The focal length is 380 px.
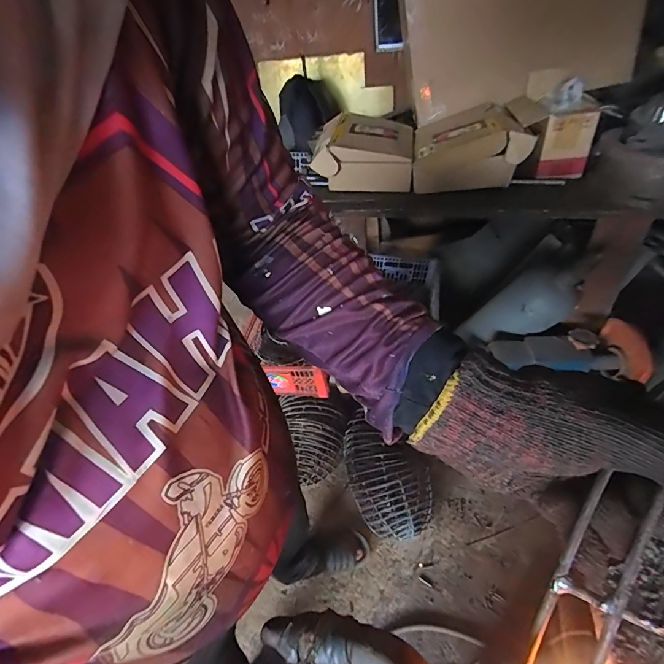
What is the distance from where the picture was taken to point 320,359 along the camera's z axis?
0.275 metres

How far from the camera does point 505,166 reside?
0.896 meters

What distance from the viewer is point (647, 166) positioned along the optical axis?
82.3 centimetres

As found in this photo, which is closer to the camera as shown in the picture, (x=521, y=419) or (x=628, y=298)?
(x=521, y=419)

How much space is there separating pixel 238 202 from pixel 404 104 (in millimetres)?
1676

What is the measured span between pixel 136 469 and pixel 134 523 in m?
0.026

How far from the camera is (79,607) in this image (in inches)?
7.51

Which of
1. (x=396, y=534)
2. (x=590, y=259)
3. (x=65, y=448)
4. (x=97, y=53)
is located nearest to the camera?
(x=97, y=53)

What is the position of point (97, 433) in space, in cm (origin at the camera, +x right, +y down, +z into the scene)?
(-11.9, 5.2, 19.6)

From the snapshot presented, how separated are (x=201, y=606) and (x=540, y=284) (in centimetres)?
105.2

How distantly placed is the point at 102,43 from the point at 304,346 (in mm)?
190

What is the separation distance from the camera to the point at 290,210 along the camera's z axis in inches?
11.32

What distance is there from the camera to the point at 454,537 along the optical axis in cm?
111.2

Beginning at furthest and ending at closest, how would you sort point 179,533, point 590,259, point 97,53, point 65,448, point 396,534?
point 396,534 > point 590,259 > point 179,533 > point 65,448 > point 97,53

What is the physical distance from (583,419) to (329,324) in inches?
6.09

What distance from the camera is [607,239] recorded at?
3.413ft

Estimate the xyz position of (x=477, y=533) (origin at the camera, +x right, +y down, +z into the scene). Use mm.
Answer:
(420, 584, 1115)

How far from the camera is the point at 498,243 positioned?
168.4cm

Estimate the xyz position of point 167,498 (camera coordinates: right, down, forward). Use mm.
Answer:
(-88, 89, 206)

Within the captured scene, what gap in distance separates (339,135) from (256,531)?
98.0 centimetres

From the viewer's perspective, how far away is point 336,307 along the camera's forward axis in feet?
0.854

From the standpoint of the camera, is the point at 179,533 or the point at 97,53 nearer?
the point at 97,53
